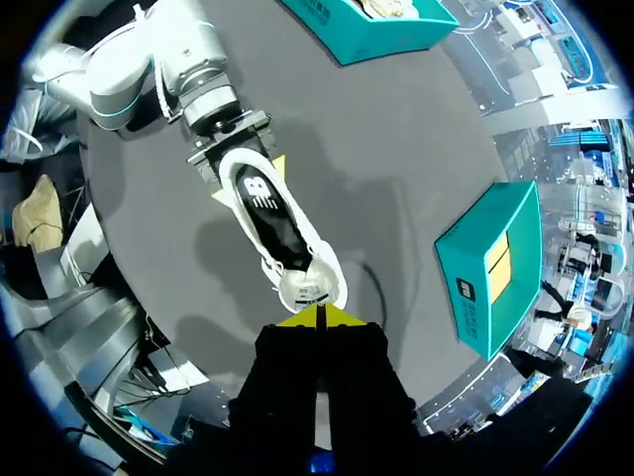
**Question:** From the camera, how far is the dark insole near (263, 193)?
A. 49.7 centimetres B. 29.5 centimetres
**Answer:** B

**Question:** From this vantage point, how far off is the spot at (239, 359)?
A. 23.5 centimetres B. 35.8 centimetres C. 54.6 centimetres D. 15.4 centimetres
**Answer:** B

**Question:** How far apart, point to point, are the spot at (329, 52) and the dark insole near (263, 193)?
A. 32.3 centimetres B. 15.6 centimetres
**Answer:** A

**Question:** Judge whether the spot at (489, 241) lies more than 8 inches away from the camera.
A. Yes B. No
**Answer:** A

